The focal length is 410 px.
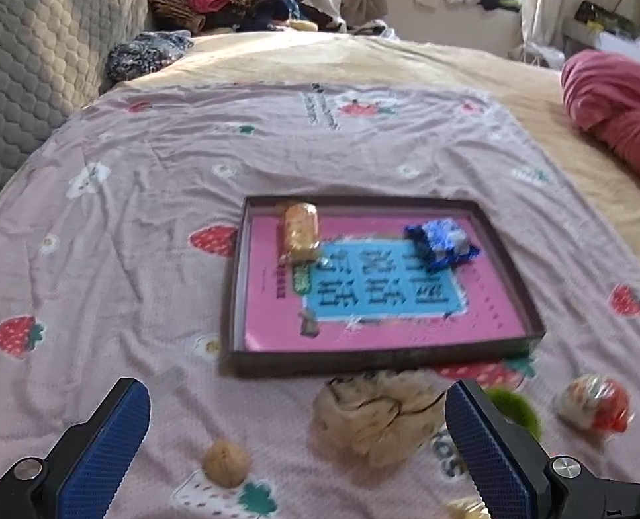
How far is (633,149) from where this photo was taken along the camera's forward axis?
71.1cm

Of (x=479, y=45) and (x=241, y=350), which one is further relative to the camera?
(x=479, y=45)

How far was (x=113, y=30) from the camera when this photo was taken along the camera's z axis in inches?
40.14

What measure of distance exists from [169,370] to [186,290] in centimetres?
10.4

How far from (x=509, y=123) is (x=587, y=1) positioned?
279.4 centimetres

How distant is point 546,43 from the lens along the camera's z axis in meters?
2.397

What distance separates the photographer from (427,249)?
1.529 ft

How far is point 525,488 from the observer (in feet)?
0.219

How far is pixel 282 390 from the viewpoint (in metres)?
0.337

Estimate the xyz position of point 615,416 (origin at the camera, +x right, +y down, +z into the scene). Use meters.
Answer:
(0.254, 0.130, 0.263)

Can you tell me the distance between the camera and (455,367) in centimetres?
36.2

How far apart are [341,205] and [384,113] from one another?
1.209 ft

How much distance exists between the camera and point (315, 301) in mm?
414

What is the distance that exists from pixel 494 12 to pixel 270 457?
10.361ft

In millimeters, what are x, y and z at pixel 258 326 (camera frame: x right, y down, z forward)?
(-59, 64, 384)

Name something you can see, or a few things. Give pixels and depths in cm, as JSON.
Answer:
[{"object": "beige pouch", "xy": [374, 423], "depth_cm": 27.3}]

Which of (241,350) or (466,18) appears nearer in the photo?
(241,350)

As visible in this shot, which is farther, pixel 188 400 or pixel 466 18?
pixel 466 18
